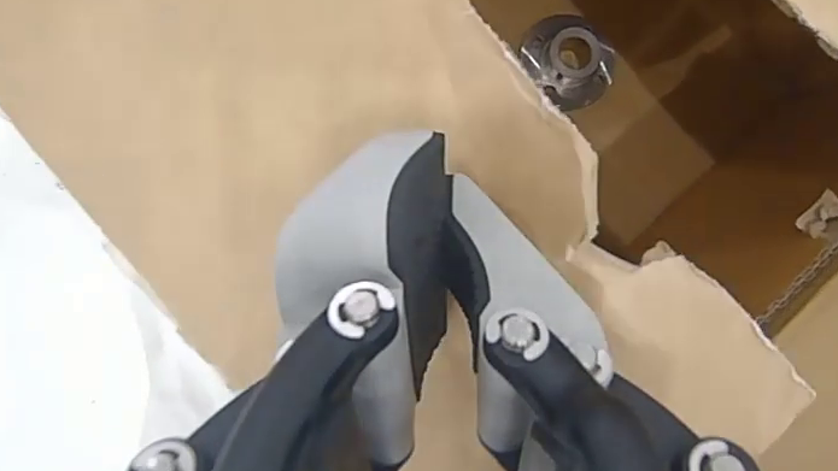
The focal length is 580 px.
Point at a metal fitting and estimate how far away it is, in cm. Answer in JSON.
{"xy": [569, 63], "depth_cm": 33.4}
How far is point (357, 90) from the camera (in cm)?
15.3
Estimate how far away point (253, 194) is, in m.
0.158
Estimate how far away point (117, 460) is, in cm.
30.6
